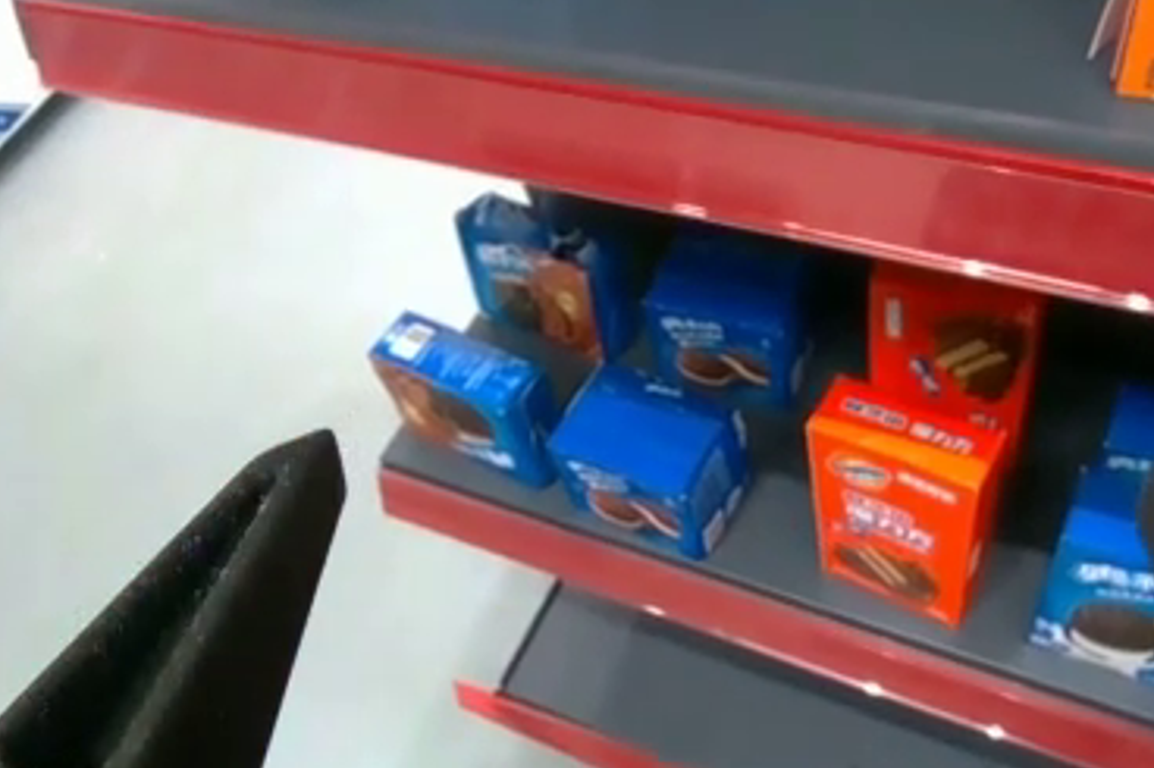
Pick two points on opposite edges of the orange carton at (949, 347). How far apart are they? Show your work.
True size ≈ 10.3 cm
Edge pixels: (870, 331), (1035, 366)
Size in the image = sqrt((1035 - 870)^2 + (366 - 331)^2) = 169 px
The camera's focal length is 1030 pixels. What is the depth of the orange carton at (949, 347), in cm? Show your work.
Depth = focal length * true size / size in the image = 1030 * 10.3 / 169 = 62.8 cm
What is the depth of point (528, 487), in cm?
80.5
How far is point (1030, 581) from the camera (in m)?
0.69
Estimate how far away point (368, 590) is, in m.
1.36
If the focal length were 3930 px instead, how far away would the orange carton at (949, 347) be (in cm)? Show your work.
Depth = focal length * true size / size in the image = 3930 * 10.3 / 169 = 239.5 cm
